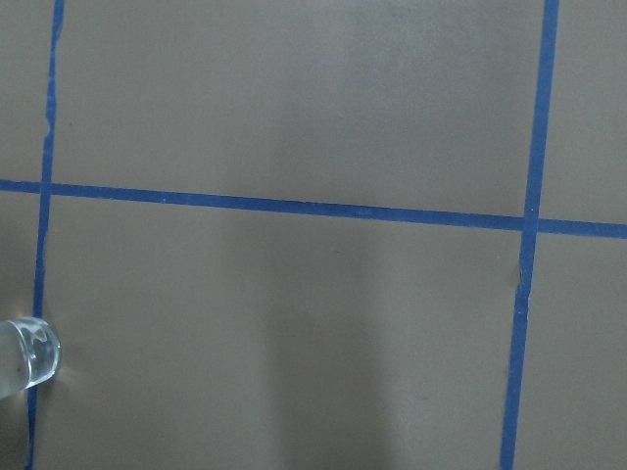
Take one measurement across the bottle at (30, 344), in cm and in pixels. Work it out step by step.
Real size ~ 5.7 cm
Edges: (30, 317), (30, 386)
Size in pixels = 386 - 317 = 69 px
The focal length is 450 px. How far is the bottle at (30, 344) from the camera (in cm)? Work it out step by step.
Depth = focal length * real size / size in pixels = 450 * 5.7 / 69 = 37.2 cm
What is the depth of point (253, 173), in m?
0.365
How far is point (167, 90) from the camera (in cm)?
37.6
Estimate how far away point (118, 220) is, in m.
0.386
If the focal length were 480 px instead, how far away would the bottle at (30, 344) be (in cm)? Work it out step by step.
Depth = focal length * real size / size in pixels = 480 * 5.7 / 69 = 39.7 cm
